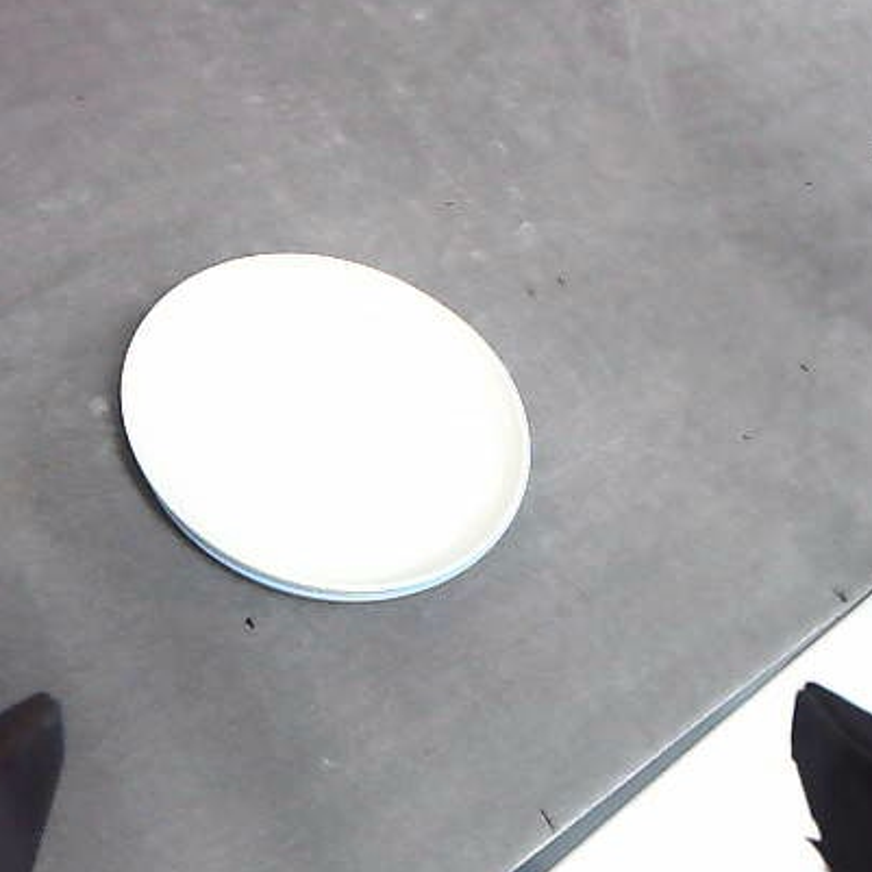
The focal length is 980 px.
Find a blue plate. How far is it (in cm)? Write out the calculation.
Pixel: (262, 577)
Edges: (133, 334), (512, 523)
Apparent size = sqrt((512 - 133)**2 + (523 - 334)**2) = 424 px
Actual size ~ 21.3 cm
Depth = focal length * actual size / apparent size = 980 * 21.3 / 424 = 49.2 cm
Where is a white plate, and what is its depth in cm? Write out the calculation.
Pixel: (322, 425)
Edges: (148, 311), (495, 543)
Apparent size = sqrt((495 - 148)**2 + (543 - 311)**2) = 417 px
Actual size ~ 21.3 cm
Depth = focal length * actual size / apparent size = 980 * 21.3 / 417 = 50.1 cm
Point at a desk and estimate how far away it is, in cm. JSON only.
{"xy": [696, 281], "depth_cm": 64.4}
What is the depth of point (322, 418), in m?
0.507
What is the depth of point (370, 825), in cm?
41.6
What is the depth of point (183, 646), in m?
0.436
